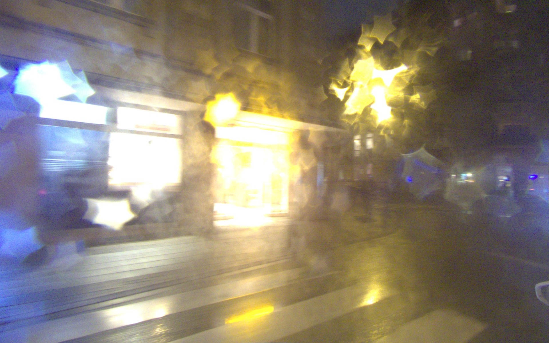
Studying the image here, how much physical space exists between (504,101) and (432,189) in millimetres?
9266

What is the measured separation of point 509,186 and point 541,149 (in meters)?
7.24

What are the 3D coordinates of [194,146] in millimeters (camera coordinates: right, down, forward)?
(-2177, -685, 7441)

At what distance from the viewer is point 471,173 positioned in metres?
25.0

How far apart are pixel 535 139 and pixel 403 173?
42.2 ft

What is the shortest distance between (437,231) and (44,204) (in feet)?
31.8

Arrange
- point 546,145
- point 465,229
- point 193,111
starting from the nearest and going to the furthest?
1. point 193,111
2. point 465,229
3. point 546,145

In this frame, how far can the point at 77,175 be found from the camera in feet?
19.7

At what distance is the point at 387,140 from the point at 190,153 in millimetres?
29816

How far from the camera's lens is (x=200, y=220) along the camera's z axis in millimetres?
7520

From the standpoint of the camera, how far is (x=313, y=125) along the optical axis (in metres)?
8.99

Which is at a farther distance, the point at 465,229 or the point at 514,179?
the point at 514,179

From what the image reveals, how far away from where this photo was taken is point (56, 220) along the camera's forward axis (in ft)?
19.0

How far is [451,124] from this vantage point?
73.5ft

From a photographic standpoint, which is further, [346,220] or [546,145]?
[546,145]

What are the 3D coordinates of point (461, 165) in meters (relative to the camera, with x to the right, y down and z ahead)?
(16.92, -0.76, 25.76)

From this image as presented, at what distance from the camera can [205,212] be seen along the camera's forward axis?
762 cm

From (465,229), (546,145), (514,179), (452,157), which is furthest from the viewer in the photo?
(546,145)

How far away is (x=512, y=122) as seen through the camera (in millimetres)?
23369

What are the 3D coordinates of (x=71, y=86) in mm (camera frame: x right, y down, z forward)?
(-4044, -1658, 5550)

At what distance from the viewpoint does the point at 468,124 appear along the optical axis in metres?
25.1

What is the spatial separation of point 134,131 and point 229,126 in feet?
9.34

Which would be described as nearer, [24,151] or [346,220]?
[24,151]
